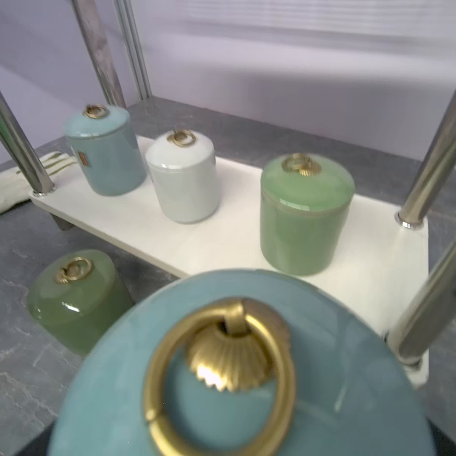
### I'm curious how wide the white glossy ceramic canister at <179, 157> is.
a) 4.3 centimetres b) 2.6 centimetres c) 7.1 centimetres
c

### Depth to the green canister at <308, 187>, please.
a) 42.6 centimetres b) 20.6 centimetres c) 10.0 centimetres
b

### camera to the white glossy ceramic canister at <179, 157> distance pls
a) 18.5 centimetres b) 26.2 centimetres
b

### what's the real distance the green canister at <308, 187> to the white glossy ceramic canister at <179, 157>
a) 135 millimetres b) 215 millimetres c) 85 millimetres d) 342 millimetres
a

